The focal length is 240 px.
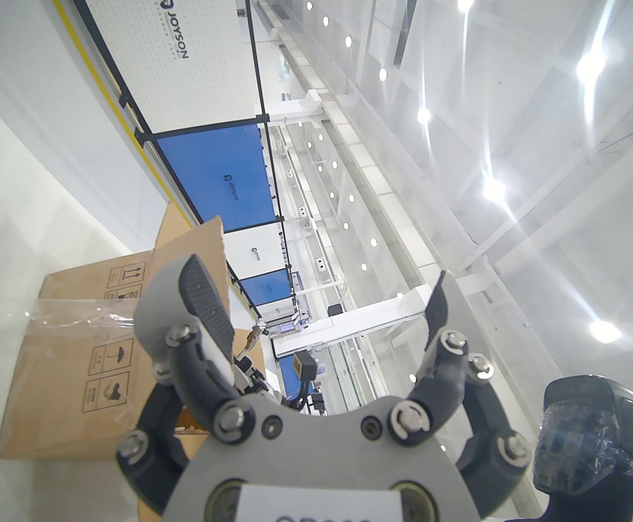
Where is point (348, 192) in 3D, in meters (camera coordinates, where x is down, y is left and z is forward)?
(-2.624, -0.987, 9.071)

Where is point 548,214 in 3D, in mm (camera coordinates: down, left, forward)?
(-797, -3891, 3867)

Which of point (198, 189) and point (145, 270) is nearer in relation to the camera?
point (145, 270)

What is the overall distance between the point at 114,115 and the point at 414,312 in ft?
21.83

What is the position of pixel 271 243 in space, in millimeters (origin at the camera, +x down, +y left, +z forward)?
(-283, 820, 3822)

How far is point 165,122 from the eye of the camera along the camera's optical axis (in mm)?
1999

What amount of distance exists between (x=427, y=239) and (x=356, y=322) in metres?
3.10

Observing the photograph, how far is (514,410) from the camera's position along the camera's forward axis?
4.85 m

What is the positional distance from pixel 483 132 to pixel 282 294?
541.9 cm

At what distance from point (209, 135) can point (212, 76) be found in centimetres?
50.8

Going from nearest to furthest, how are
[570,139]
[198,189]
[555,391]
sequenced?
[555,391] < [198,189] < [570,139]

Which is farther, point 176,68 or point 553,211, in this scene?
point 553,211

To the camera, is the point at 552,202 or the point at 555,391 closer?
the point at 555,391

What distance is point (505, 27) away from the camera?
346.5cm

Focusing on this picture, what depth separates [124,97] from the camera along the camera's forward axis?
176.3 cm

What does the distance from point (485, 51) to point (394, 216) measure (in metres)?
4.11

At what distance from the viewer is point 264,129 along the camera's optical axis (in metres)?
2.32

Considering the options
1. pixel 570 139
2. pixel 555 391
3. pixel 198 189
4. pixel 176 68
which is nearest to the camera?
pixel 555 391

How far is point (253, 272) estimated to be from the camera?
438.1 cm

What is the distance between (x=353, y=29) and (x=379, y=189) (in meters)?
5.09

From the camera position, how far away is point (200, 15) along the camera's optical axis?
1491 millimetres

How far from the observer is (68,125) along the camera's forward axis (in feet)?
3.90

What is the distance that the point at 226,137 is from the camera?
2.26 metres
